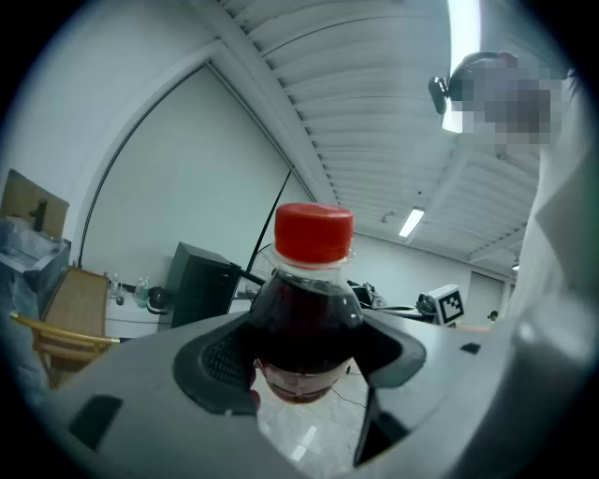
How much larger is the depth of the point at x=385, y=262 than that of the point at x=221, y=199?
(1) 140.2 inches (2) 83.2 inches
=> (2)
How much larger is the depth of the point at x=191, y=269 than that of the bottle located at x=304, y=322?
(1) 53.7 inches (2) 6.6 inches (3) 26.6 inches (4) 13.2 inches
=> (3)
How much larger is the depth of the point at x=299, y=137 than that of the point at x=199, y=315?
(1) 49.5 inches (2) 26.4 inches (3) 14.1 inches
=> (2)
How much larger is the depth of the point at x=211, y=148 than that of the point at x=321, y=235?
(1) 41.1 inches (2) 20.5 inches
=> (1)
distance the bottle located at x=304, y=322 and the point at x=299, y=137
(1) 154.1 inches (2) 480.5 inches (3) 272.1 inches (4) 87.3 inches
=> (4)
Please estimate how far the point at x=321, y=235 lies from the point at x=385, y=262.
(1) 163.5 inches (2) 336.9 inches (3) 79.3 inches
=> (1)
